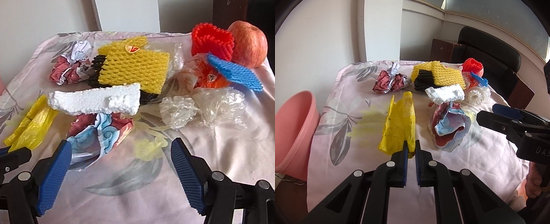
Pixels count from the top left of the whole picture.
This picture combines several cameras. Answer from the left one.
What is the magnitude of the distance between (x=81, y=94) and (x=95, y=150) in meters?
0.061

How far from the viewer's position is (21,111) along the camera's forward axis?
239 mm

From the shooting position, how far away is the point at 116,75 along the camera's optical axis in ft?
0.649

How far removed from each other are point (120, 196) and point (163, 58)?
6.16 inches

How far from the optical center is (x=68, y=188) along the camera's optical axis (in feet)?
0.514

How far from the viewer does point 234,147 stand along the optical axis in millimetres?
168

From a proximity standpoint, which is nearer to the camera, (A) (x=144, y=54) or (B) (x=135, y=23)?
(A) (x=144, y=54)

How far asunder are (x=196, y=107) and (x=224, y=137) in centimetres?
5.2

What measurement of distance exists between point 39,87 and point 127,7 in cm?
52.1

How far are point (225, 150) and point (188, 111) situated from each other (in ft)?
0.202

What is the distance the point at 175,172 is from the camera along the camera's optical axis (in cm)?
16.3

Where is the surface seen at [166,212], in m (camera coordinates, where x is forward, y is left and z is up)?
(0.135, -0.027, -0.089)

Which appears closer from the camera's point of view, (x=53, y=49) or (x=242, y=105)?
(x=242, y=105)

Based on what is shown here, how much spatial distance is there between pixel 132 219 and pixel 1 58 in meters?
0.839

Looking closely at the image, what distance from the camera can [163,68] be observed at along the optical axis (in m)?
0.196

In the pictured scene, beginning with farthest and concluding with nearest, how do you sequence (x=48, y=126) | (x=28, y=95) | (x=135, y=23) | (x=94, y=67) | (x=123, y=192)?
(x=135, y=23) → (x=28, y=95) → (x=94, y=67) → (x=48, y=126) → (x=123, y=192)

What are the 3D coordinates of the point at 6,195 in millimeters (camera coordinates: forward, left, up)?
(60, 62, -43)

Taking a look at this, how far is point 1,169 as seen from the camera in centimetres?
11.2

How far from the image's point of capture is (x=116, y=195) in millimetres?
151

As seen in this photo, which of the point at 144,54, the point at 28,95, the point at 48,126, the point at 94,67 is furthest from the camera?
the point at 28,95

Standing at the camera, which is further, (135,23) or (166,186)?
(135,23)

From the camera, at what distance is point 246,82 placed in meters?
0.178

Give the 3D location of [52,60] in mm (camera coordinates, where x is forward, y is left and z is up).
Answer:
(339, 187, 112)
